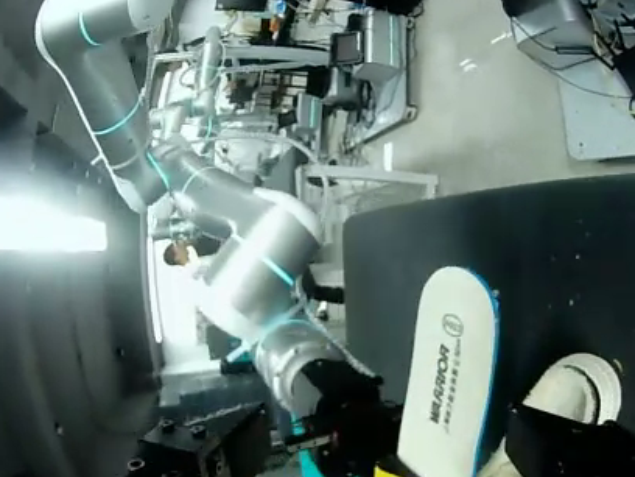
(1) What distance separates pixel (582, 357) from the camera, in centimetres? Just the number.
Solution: 19.3
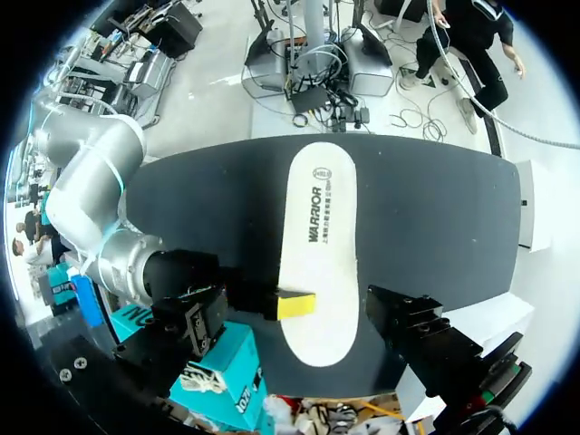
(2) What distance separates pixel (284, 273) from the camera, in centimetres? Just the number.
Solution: 18.0
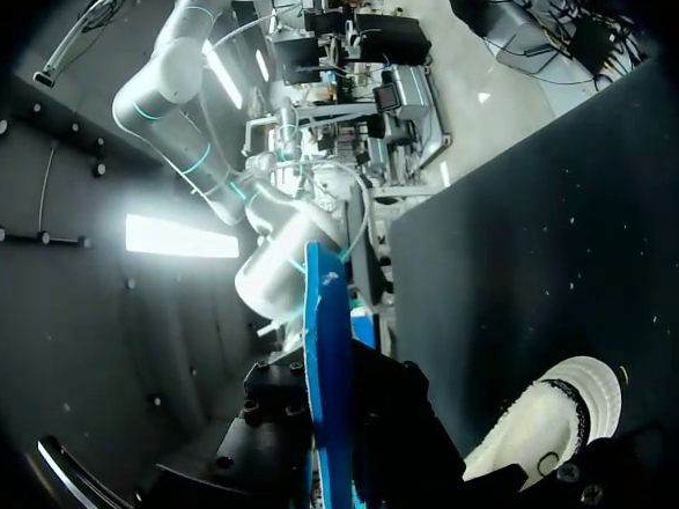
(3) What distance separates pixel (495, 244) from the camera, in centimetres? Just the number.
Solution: 20.2
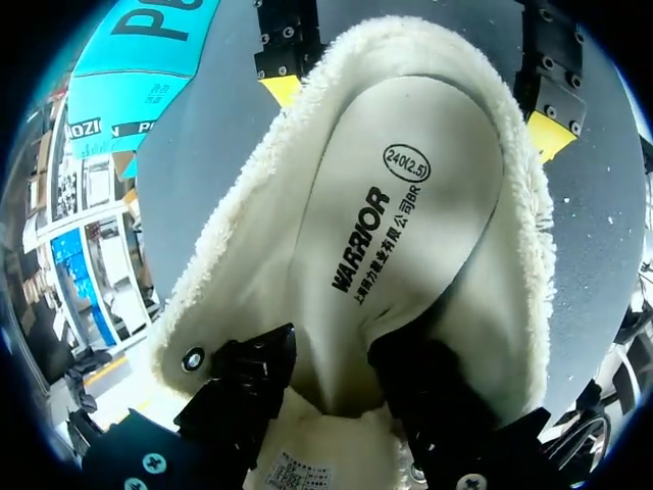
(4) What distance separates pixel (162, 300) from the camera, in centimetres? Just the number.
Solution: 34.0
